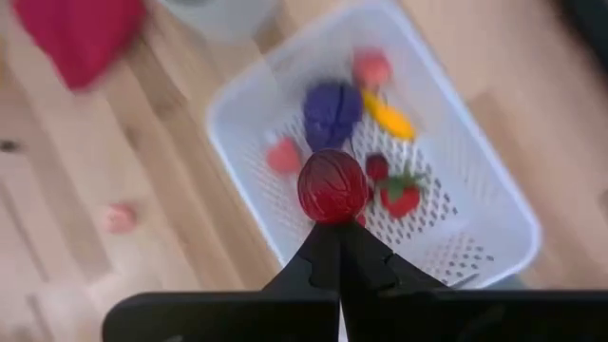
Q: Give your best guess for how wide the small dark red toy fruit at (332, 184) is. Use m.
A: Somewhere near 0.022 m.
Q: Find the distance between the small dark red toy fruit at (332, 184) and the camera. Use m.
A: About 0.098 m.
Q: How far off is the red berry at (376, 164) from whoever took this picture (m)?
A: Its depth is about 0.269 m.
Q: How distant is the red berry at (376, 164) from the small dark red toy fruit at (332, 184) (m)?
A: It comes to 0.179 m.
